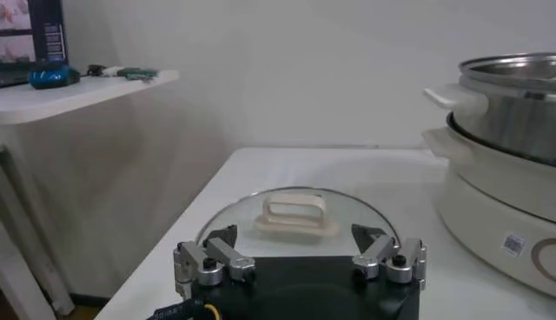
Q: Determine the distance from the cream handle near (295, 215) to the point at (121, 219). Give it in m. Answer in a sentence.
A: The actual distance between the cream handle near (295, 215) and the point at (121, 219) is close to 0.801 m.
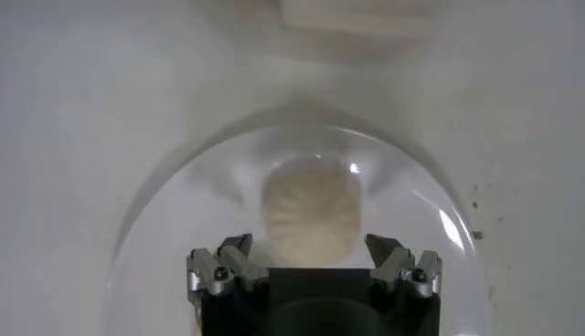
Q: Determine the distance from the baozi near (311, 214) to the point at (460, 147). Give it in m. Answer in a sentence.
A: The actual distance between the baozi near (311, 214) and the point at (460, 147) is close to 0.162 m.
